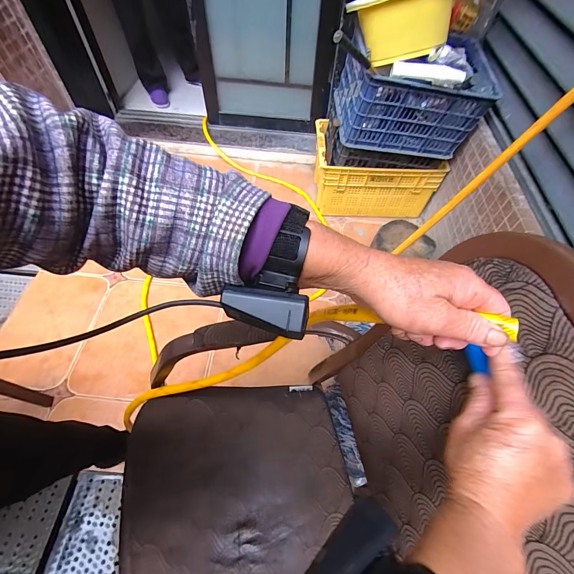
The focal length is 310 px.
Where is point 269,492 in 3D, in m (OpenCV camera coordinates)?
(-0.032, 0.375, 0.568)

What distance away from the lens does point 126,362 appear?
1099mm

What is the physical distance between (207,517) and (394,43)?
1.438 metres

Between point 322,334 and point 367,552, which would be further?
point 322,334

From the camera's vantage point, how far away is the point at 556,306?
280mm

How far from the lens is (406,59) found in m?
1.003

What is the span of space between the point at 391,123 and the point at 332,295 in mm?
672

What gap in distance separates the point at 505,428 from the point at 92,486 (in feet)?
3.462

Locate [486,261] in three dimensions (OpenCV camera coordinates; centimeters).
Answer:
(21.4, -2.8, 33.3)

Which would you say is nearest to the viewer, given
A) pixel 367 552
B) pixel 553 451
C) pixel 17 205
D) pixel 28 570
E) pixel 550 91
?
pixel 17 205

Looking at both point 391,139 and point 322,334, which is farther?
point 391,139

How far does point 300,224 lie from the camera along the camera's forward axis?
23.6 centimetres

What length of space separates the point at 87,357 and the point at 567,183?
1580mm

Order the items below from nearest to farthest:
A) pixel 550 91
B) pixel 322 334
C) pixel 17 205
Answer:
pixel 17 205 → pixel 322 334 → pixel 550 91

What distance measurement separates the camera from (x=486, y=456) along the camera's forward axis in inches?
9.44

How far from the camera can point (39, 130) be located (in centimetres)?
18.8

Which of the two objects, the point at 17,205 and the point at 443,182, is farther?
the point at 443,182

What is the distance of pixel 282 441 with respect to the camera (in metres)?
0.612

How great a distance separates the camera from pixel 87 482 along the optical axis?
2.872ft

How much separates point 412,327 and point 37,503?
1.130m

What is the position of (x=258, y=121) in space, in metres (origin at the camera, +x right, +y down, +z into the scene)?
(-0.176, -1.028, 1.924)

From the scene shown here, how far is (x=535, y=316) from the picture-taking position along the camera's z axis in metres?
0.295

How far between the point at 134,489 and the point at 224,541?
18.2 centimetres
